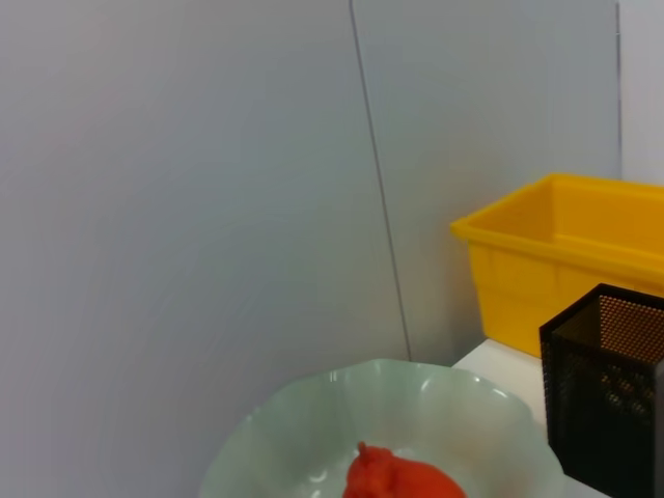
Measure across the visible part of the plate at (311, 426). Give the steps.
Real span ≈ 19.9 cm
Edges: (238, 428), (542, 428)
Span in the image = 542 - 238 = 304 px
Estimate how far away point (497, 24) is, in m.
0.575
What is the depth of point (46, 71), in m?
0.330
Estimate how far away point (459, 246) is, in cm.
59.3
